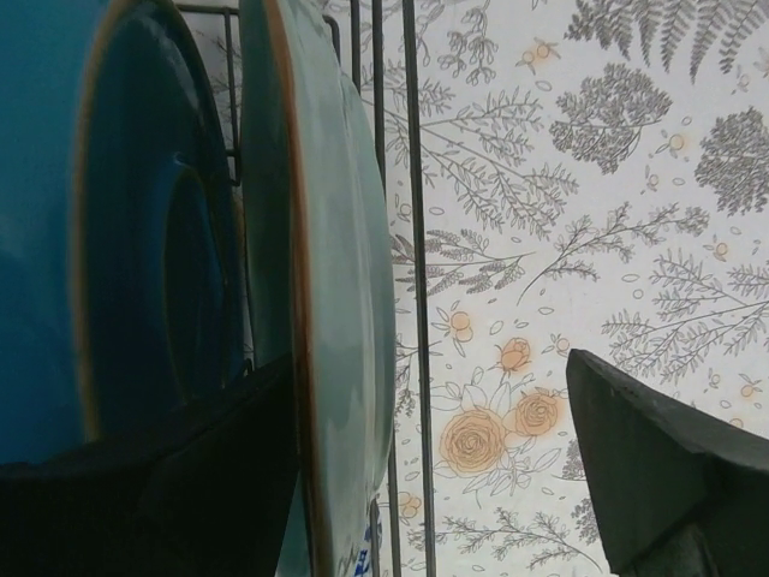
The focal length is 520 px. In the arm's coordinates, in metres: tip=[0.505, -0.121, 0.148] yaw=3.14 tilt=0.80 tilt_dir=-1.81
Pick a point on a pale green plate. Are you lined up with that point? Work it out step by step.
Pale green plate: pixel (340, 299)
Where the gripper would land if lowered vertically: (383, 304)
Error right in the picture ≈ -0.028 m
Error up in the picture ≈ 0.022 m
Picture right, in the arm's axes = (cos(yaw), sin(yaw)) = (cos(3.14), sin(3.14)) = (-1.000, 0.002)
Picture up, in the arm's axes = (-sin(yaw), cos(yaw)) = (-0.002, -1.000)
Move = error right * picture right + error up * picture up = -0.028 * (-1.000, 0.002) + 0.022 * (-0.002, -1.000) = (0.028, -0.022) m
New position = tip + move = (0.505, -0.121) + (0.028, -0.022) = (0.533, -0.143) m
Distance to move = sqrt(0.028^2 + (-0.022)^2) = 0.036 m
Lined up (within 0.02 m)? 0.036 >= 0.02, so no
